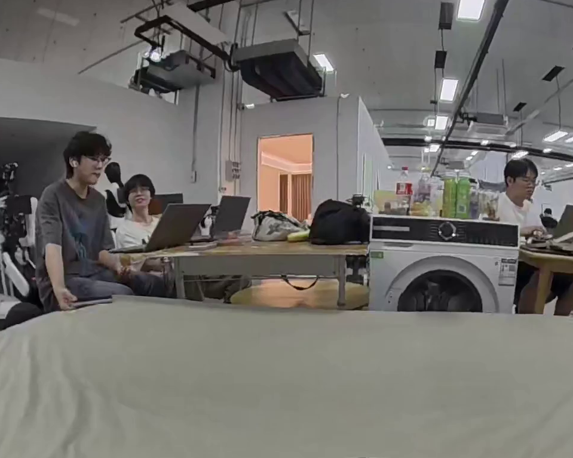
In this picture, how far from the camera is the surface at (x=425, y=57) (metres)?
around 7.067 metres

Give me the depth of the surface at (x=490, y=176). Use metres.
around 7.046 metres

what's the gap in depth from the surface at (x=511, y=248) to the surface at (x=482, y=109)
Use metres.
around 6.294 metres

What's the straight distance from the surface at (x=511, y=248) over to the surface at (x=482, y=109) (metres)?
around 8.068 metres

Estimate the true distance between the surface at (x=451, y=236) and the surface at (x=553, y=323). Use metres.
around 0.507 metres

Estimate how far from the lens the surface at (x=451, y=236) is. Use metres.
around 1.156 metres

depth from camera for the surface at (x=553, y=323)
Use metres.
around 0.729 metres

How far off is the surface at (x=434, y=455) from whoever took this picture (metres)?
around 0.297 metres

